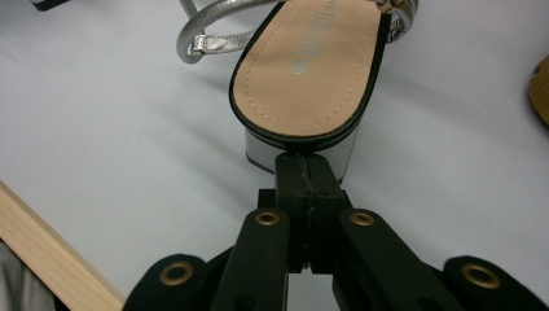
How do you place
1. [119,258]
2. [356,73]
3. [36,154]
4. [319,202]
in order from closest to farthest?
1. [319,202]
2. [356,73]
3. [119,258]
4. [36,154]

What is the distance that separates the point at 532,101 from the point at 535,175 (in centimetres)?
4.0

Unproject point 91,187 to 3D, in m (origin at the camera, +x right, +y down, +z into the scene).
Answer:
(-0.096, 0.017, 0.147)

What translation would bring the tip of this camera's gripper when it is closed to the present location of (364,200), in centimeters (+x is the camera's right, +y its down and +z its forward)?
(3.5, 1.5, 2.3)

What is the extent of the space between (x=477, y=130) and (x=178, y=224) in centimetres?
16.1

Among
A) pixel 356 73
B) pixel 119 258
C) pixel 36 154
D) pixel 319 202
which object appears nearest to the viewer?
pixel 319 202

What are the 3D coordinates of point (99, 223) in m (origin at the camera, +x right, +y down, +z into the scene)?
(-0.087, 0.034, 0.139)

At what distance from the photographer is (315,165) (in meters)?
0.09

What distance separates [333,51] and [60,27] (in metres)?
0.20

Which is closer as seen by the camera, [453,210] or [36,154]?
[453,210]

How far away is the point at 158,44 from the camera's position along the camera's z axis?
0.19 metres

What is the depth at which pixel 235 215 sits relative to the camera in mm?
136

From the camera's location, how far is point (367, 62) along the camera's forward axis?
11.3 cm

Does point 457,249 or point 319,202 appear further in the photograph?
point 457,249

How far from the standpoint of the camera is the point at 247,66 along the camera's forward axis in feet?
0.37

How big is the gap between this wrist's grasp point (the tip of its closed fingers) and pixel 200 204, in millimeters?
56

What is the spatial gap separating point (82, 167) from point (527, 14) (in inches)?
11.11

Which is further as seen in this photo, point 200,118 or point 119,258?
point 200,118

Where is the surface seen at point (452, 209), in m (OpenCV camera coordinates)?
(0.084, 0.025, 0.131)

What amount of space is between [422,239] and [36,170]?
202 mm

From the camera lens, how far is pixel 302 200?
72 mm

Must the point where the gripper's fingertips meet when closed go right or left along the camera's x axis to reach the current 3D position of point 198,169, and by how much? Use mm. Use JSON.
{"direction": "left", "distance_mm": 48}

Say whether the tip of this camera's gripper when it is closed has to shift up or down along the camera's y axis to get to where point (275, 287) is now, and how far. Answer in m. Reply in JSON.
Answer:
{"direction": "down", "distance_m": 0.016}

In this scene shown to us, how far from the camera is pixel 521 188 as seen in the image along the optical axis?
0.13m

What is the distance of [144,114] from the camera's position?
164mm

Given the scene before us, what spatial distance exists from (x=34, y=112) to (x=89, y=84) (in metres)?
0.04

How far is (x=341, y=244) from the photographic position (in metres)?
0.07
